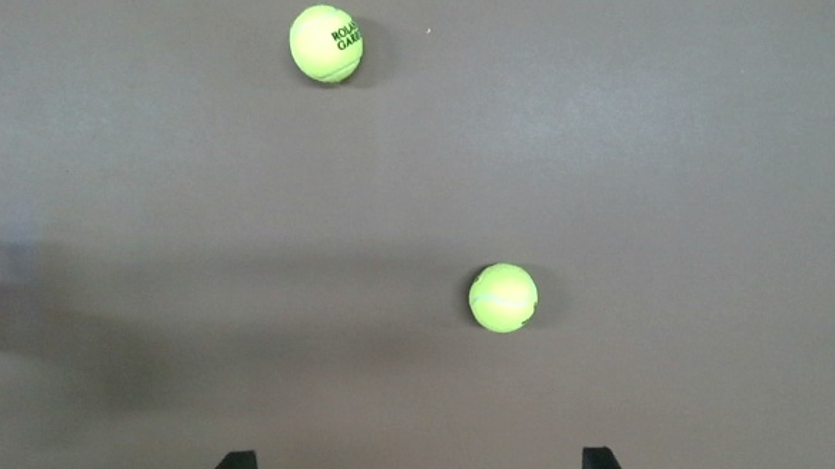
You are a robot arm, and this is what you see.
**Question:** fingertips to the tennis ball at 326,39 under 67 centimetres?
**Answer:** yes

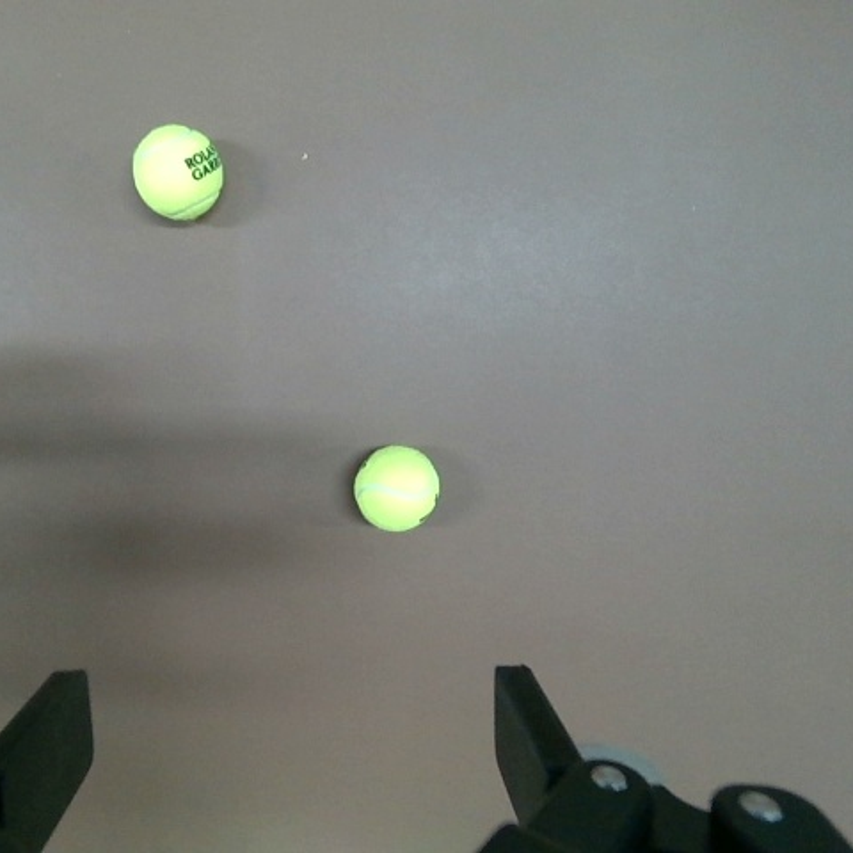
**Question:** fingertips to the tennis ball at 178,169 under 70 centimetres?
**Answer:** yes

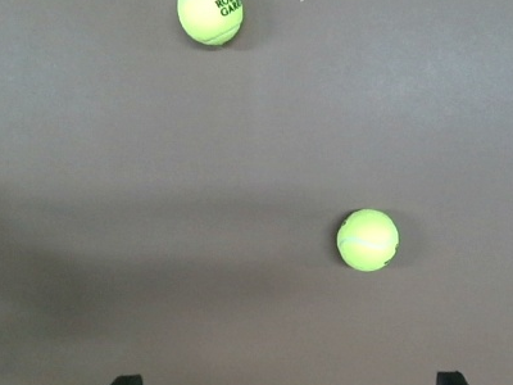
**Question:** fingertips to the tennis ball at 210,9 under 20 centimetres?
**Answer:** no

